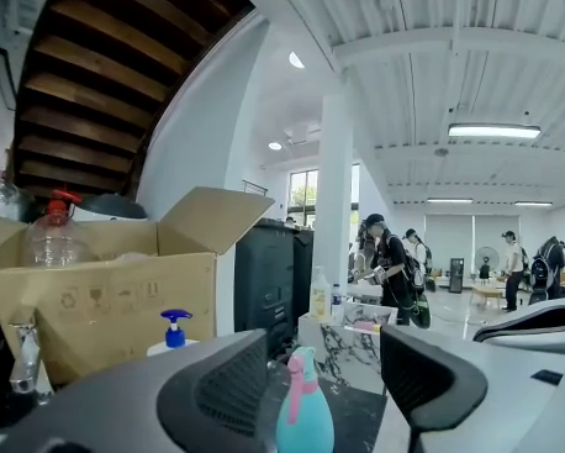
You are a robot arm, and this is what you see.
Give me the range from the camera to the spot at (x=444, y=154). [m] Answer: 1.87 meters
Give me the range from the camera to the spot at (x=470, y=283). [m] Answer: 3.11 meters
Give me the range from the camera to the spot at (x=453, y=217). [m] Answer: 3.42 meters
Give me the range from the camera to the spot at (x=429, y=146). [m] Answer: 2.23 meters
